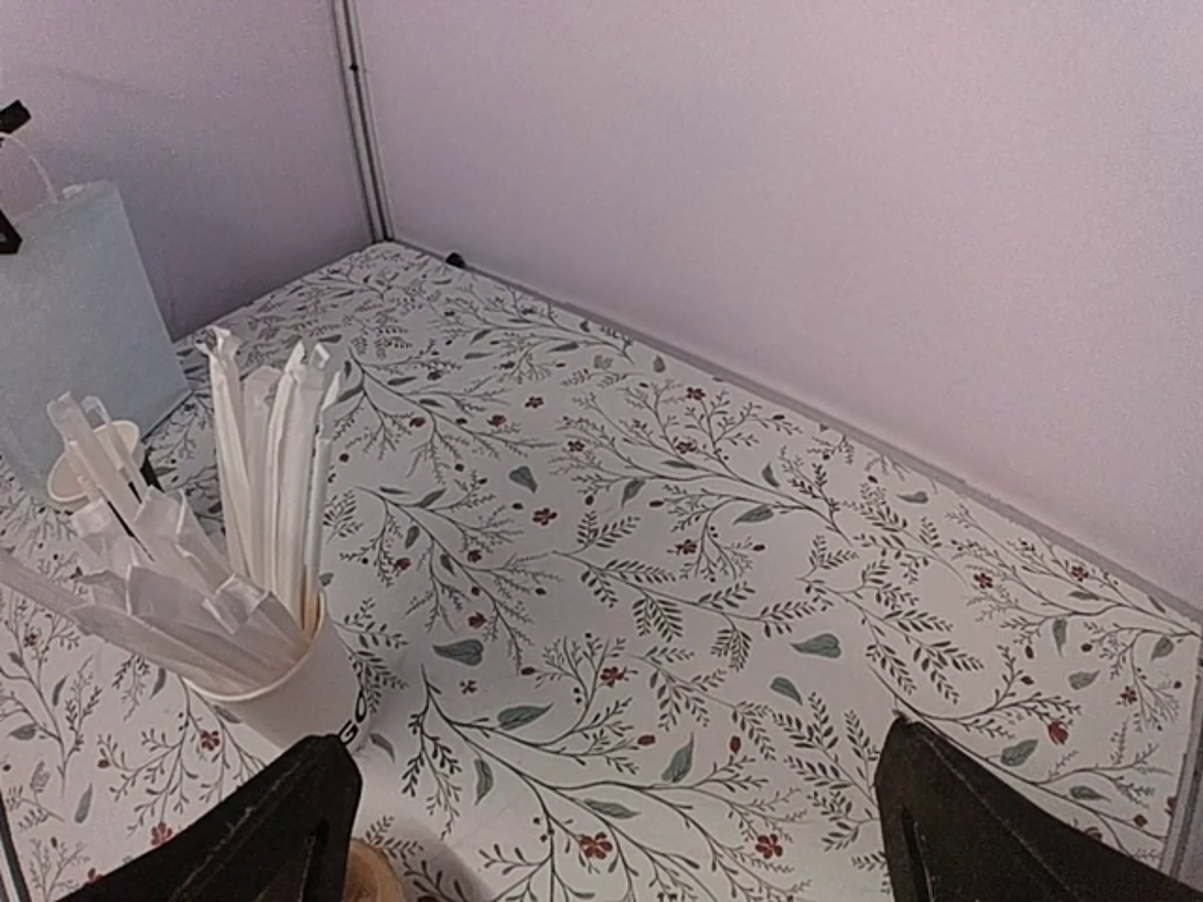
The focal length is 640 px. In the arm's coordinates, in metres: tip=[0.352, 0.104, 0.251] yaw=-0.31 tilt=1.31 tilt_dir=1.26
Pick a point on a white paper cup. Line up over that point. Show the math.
White paper cup: at (314, 699)
Where the gripper would land: below the picture
Gap right in the picture ~ -0.147 m
Gap up in the picture ~ 0.095 m
Picture right, in the arm's axes = (cos(yaw), sin(yaw)) = (cos(-0.31), sin(-0.31)) = (0.952, -0.305)
Picture up, in the arm's axes = (-sin(yaw), cos(yaw)) = (0.305, 0.952)
Move = gap right * picture right + gap up * picture up = -0.147 * (0.952, -0.305) + 0.095 * (0.305, 0.952) = (-0.111, 0.135) m
Target = tip + move = (0.352, 0.104) + (-0.111, 0.135) = (0.241, 0.239) m
Distance to move = sqrt((-0.111)**2 + 0.135**2) = 0.175 m
Lined up before moving (within 0.02 m)? 0.175 >= 0.02, so no
